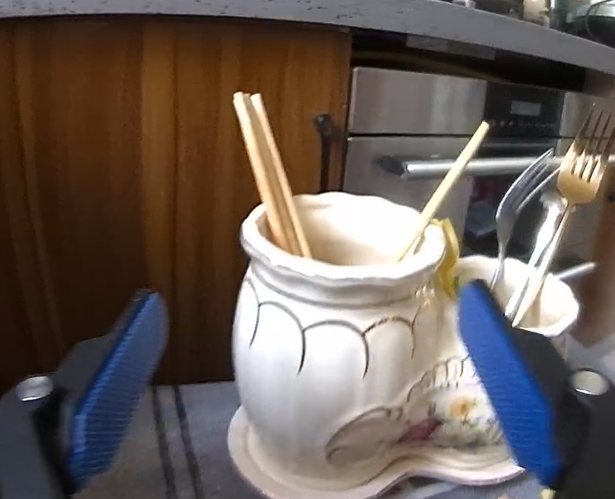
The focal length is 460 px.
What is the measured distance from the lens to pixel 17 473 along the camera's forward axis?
0.181 ft

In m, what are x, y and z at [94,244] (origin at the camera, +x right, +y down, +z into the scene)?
(-0.212, 0.001, 0.427)

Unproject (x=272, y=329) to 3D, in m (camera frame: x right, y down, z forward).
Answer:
(-0.013, 0.031, 0.176)

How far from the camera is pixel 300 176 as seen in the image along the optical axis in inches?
19.09

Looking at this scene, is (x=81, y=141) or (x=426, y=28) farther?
(x=426, y=28)

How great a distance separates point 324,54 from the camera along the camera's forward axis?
43.8cm

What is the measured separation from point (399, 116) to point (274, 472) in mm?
410

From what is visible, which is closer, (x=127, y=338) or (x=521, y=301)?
(x=127, y=338)

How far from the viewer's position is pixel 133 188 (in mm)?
420

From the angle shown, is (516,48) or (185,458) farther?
(516,48)

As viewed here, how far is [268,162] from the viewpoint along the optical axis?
0.671ft

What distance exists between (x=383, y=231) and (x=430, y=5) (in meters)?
0.342

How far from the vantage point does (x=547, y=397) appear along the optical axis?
7.4cm

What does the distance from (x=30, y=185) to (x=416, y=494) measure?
1.322 ft

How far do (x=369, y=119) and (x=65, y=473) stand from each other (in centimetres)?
47.6

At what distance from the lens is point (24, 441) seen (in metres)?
0.062

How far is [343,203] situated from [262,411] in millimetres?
105

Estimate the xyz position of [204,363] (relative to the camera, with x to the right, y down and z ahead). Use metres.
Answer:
(-0.123, 0.141, 0.540)

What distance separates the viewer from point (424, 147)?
21.12 inches

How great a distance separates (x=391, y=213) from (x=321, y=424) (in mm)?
101

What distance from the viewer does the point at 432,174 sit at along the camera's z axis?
19.84 inches

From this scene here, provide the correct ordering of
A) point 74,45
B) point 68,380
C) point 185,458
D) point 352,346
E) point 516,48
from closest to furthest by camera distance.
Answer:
point 68,380, point 352,346, point 185,458, point 74,45, point 516,48

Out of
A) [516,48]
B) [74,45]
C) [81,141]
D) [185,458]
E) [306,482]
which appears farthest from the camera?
[516,48]
